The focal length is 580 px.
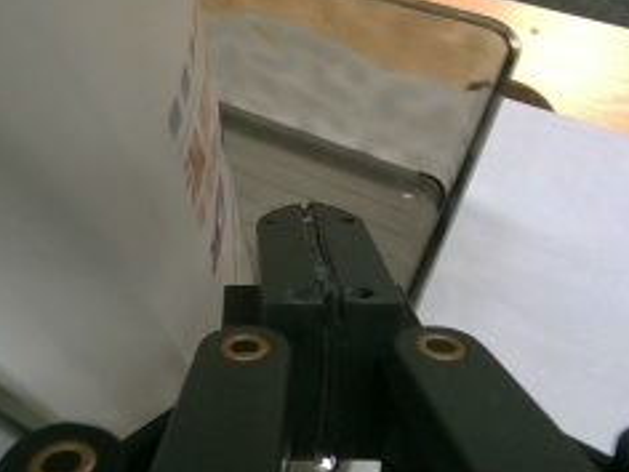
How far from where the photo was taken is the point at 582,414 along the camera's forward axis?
19.0 cm

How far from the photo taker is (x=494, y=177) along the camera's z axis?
234 mm

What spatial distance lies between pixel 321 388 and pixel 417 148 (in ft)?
0.503

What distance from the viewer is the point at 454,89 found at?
194mm

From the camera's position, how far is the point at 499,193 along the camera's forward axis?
0.230 metres

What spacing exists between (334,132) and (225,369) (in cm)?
17.6

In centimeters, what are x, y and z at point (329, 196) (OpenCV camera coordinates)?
(0.5, -1.6, 22.7)

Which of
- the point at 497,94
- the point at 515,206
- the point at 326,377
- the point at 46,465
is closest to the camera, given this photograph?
the point at 46,465

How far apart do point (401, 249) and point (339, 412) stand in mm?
137

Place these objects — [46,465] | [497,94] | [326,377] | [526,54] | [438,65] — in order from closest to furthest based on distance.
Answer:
[46,465] → [326,377] → [497,94] → [438,65] → [526,54]

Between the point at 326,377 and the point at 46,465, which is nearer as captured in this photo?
the point at 46,465

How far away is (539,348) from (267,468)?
0.166 m

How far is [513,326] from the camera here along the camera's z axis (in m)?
0.203

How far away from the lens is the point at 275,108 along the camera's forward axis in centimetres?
23.8

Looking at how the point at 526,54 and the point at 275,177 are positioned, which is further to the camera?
the point at 526,54

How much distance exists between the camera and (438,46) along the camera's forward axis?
18.4 cm

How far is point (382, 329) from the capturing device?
84 mm

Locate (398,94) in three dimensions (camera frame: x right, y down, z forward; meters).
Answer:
(0.029, -0.050, 0.206)

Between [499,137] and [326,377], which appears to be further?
[499,137]

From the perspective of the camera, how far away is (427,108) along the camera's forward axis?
0.673ft

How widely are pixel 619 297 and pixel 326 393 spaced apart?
0.163 m

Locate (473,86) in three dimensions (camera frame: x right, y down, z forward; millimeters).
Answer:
(50, -48, 190)

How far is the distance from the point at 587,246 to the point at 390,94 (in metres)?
0.090
